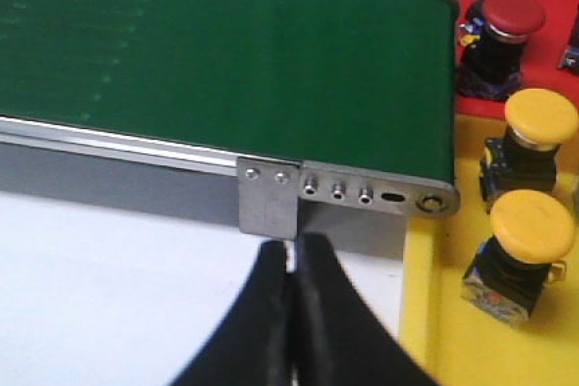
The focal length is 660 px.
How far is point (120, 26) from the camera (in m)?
0.40
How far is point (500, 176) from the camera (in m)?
0.37
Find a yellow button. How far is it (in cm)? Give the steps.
Pixel: (531, 225)
Opposite edges: (492, 226), (574, 226)
Apparent size = 574 - 492 = 82 px
Actual size ≈ 3.7 cm
Depth = focal length × actual size / apparent size = 660 × 3.7 / 82 = 29.8 cm
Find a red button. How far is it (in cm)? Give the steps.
Pixel: (513, 12)
Opposite edges: (484, 14), (544, 14)
Apparent size = 544 - 484 = 60 px
Actual size ≈ 3.6 cm
Depth = focal length × actual size / apparent size = 660 × 3.6 / 60 = 39.6 cm
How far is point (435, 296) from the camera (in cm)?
34.8
